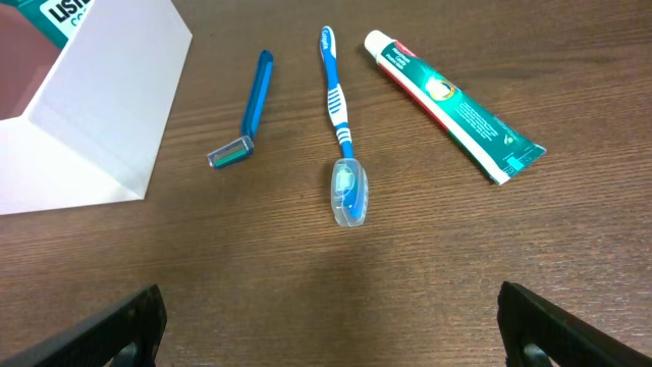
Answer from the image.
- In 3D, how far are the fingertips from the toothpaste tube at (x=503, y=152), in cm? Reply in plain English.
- The toothpaste tube at (x=503, y=152) sits 15.2 cm from the gripper's fingertips.
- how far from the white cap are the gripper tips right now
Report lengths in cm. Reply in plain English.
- Distance from the claw tips to the white cap is estimated at 20.7 cm.
